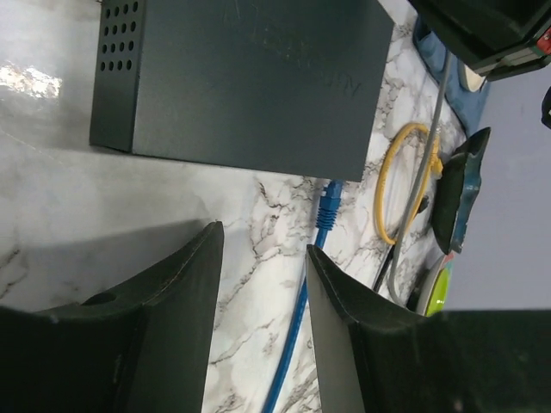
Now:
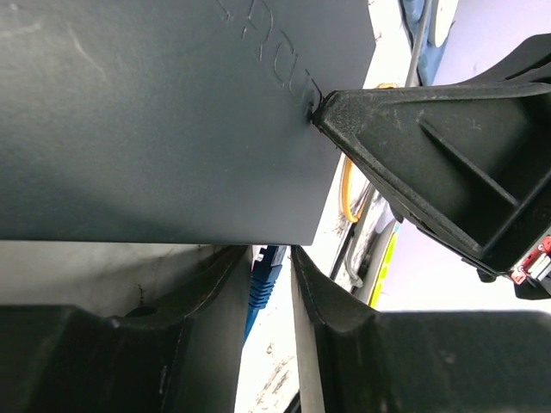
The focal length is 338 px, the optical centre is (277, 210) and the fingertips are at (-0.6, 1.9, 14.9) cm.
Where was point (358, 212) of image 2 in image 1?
[396, 237]
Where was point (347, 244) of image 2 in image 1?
[387, 265]
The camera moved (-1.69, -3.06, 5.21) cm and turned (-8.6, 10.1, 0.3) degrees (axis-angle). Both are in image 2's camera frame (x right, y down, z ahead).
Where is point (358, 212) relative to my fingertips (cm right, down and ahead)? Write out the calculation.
Same point in image 1: (396, 237)
Lens distortion: small
Corrected for the turn = (396, 237) rotated by (8.6, -10.1, -0.3) degrees = (332, 186)
Shift in x = 332 - 358 = -26 px
Pixels from centre = 332 - 277 = 55 px
Depth = (focal length · move right - pixels from centre · move ahead) / shift = (338 · (-1.69) - 55 · 5.21) / (-26) = (-571.22 - 286.55) / (-26) = -857.77 / (-26) = 33.0 cm
Right of the camera = (x - centre x) · depth / focal length = (358 - 277) · 33.0 / 338 = 7.9 cm
Down from the camera = (y - centre y) · depth / focal length = (212 - 210) · 33.0 / 338 = 0.2 cm
From the fingertips = (right, down, depth) - fingertips = (7.9, 0.2, 33.0) - (-0.6, 1.9, 14.9) = (8.5, -1.7, 18.1) cm
Between the fingers? no
